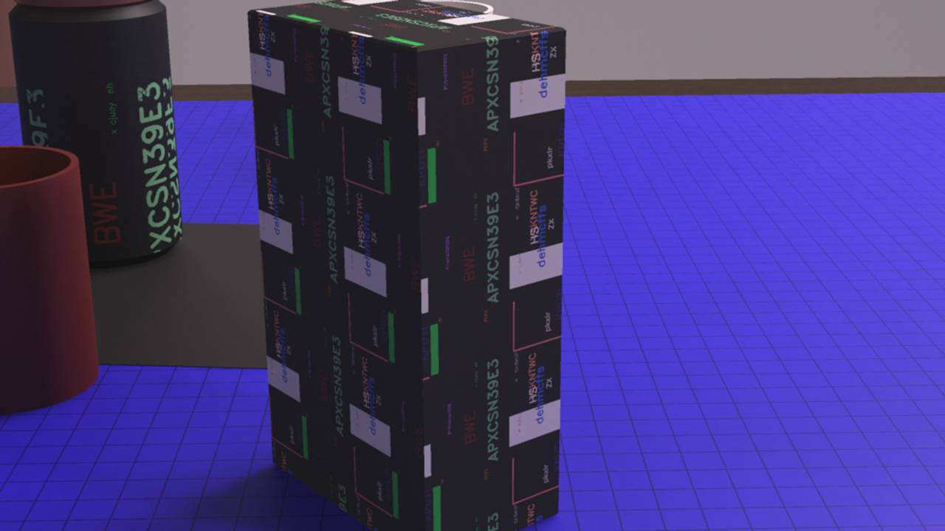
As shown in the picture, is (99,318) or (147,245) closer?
(99,318)

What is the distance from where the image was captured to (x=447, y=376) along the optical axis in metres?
0.441

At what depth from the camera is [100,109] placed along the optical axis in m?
0.708

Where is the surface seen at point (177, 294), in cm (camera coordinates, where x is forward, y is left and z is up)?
(70.1, 14.5, -1.4)

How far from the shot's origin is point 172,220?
753 millimetres

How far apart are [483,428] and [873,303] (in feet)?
0.980

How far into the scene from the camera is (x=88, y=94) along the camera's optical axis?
704 mm

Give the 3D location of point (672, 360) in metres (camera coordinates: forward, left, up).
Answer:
(0.620, -0.087, -0.041)

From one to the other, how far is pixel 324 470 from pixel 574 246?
0.305 m

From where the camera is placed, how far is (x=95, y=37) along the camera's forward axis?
0.696 m

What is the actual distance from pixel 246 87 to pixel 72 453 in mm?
4676

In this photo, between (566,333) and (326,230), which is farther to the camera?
(566,333)

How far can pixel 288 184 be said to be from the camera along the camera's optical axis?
1.561 feet

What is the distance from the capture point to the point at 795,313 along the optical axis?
0.674 m

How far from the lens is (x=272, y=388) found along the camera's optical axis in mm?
516

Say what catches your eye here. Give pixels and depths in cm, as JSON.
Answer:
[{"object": "mug", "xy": [43, 281], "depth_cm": 56.2}]

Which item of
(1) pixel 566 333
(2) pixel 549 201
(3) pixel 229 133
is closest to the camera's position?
(2) pixel 549 201

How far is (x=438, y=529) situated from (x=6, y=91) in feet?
16.255
